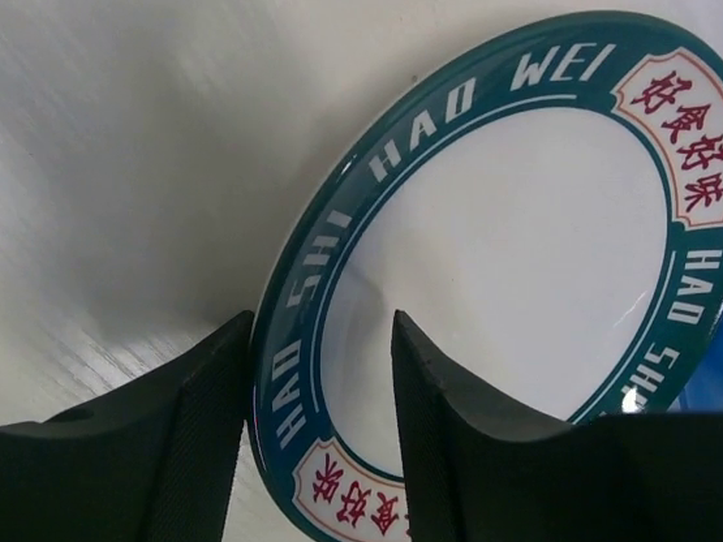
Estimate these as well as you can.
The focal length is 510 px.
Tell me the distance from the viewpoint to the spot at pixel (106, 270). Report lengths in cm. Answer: Estimated at 12.3 cm.
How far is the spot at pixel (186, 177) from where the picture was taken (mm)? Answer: Maybe 122 mm.
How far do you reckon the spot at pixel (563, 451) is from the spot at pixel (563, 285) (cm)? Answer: 15.8 cm
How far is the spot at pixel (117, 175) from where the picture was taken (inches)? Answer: Depth: 4.5 in.
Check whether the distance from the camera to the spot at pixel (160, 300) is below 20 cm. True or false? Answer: True
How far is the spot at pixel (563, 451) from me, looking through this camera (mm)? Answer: Around 42 mm.
